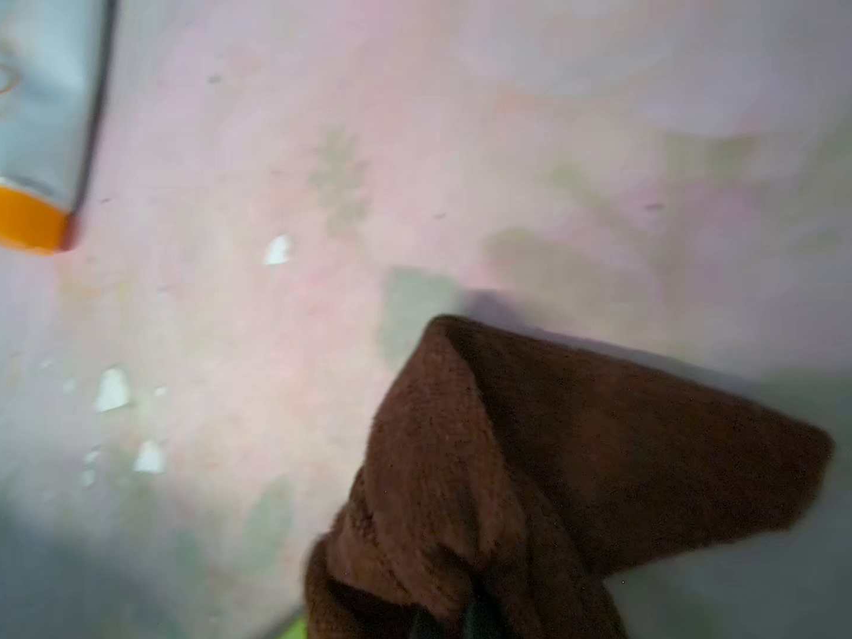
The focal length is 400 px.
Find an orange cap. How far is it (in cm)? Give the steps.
Location: (10, 217)
Edge pixels: (7, 245), (22, 193)
Size in pixels = sqrt((22 - 7)^2 + (245 - 193)^2) = 54 px
Physical size: about 2.2 cm
Distance from the camera = focal length * physical size / size in pixels = 400 * 2.2 / 54 = 16.3 cm
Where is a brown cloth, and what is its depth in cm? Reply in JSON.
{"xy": [555, 465], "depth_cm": 9.4}
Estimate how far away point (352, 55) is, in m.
0.130
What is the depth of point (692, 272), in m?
0.090
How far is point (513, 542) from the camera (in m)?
0.079
